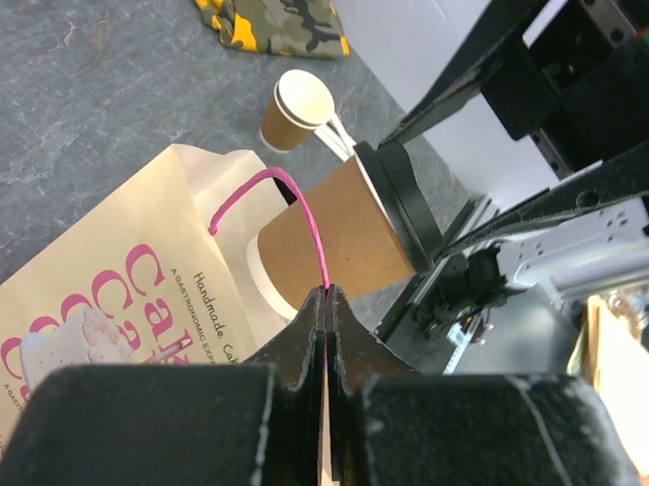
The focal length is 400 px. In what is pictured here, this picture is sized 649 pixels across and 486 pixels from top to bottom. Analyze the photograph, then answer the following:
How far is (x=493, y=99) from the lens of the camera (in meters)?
0.240

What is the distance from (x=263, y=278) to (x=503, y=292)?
0.478 meters

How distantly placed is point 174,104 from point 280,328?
1.492 ft

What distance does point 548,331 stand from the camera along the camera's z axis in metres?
0.850

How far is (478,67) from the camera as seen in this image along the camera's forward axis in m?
0.204

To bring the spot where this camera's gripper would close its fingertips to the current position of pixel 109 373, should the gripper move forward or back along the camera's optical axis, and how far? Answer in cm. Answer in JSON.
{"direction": "back", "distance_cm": 11.5}

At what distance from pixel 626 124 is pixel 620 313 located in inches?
38.08

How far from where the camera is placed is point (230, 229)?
236 millimetres

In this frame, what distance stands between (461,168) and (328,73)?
1.182 feet

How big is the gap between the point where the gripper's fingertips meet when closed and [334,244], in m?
0.065

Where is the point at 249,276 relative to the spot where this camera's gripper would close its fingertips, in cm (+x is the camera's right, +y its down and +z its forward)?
(-4.5, 0.0, 8.3)

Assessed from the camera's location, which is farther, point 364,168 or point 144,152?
point 144,152

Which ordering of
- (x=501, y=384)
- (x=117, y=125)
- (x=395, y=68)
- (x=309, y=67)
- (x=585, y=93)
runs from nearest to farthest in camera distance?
(x=501, y=384)
(x=585, y=93)
(x=117, y=125)
(x=309, y=67)
(x=395, y=68)

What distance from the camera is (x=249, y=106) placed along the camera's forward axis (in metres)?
0.635

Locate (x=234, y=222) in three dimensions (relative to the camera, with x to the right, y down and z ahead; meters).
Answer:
(-0.057, -0.013, 0.238)

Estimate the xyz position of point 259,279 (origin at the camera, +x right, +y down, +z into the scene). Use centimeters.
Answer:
(-4.1, 2.1, 23.2)

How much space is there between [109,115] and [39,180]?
124 mm

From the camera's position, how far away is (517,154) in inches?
31.77

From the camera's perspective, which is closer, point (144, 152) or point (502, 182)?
point (144, 152)

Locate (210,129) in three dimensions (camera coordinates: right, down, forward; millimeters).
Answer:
(-176, -170, 582)

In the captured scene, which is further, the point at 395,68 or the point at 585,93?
the point at 395,68

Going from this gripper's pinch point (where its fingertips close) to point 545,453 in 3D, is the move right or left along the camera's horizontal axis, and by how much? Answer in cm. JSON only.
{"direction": "right", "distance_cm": 1.8}

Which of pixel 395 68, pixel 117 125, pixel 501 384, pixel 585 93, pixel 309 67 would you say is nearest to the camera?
pixel 501 384

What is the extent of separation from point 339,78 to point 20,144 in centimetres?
54.1

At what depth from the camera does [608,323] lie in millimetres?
878

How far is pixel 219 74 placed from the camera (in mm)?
625

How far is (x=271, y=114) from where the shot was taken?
0.572 metres
